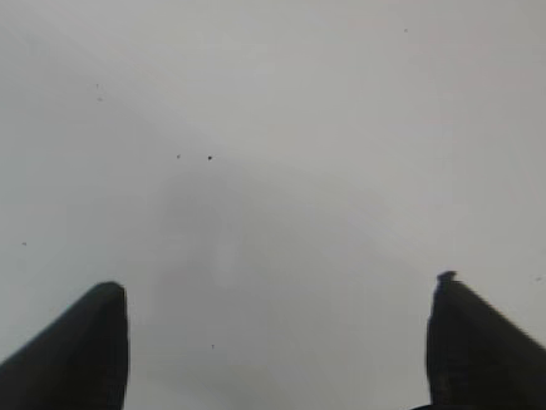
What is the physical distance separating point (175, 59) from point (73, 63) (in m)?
0.039

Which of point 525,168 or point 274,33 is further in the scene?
point 525,168

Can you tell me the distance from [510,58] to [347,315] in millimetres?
136

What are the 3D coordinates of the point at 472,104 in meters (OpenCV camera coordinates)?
(0.088, -0.045, 0.273)

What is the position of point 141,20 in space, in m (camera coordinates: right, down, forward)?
(-0.051, -0.072, 0.236)

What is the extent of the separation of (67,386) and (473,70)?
0.231 meters

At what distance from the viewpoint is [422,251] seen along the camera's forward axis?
284 mm

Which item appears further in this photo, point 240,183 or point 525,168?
point 525,168

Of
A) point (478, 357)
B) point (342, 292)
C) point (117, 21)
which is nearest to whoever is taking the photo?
point (478, 357)

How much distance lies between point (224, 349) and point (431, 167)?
0.122 meters

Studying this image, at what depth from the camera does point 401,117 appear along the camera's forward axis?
26.7 centimetres

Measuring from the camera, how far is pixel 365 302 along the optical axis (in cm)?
28.4

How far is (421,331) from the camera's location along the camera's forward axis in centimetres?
29.4

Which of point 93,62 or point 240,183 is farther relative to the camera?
point 240,183

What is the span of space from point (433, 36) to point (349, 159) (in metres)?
0.064

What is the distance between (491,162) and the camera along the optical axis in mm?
281

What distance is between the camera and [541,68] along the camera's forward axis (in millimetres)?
276

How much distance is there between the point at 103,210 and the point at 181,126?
0.152 feet

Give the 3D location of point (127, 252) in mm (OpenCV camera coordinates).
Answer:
(-60, 20, 256)

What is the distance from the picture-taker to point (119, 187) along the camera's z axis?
25.0 centimetres

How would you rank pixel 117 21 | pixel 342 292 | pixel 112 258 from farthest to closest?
pixel 342 292, pixel 112 258, pixel 117 21

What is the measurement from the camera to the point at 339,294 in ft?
0.920

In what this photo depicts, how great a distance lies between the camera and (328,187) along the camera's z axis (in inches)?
10.55
